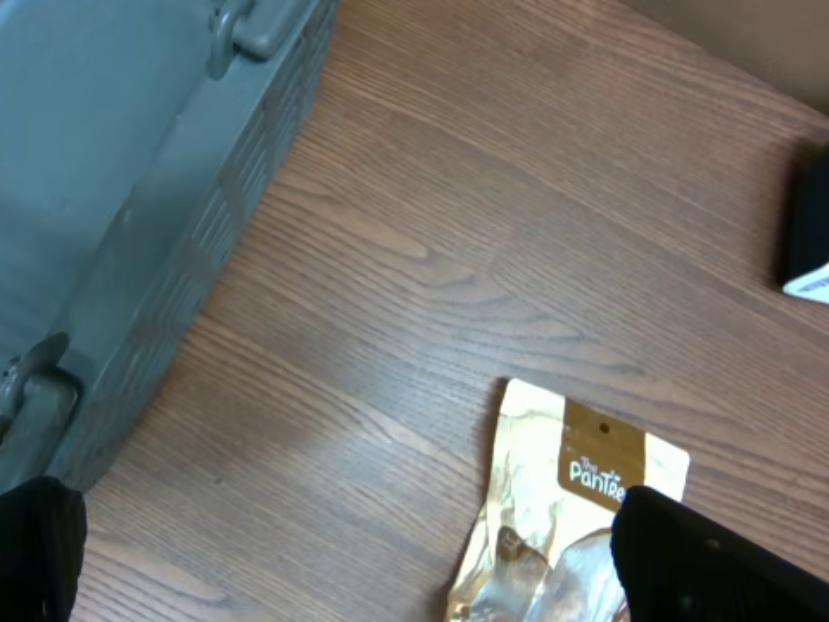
Input: If this photo were printed and then turned round through a half circle, which side would the crinkled tan pouch at pixel (574, 456) be on, right or left?
Output: left
Input: Which way should the camera pan to push the grey basket at pixel (40, 145) further from the centre of the view, right or left?
Output: right
Input: Should an alarm that triggers when the crinkled tan pouch at pixel (574, 456) is right of the gripper in the camera view stay silent?
Output: no
